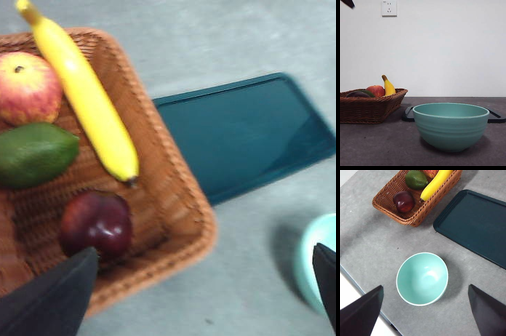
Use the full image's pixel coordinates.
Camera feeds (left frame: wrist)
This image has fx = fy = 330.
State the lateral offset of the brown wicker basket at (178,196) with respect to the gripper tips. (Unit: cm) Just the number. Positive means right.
-2.9

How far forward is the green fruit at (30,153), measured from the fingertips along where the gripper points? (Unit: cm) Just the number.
18.4

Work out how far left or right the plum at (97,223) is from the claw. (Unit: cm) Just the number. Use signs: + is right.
-9.5

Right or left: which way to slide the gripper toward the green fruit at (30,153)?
left

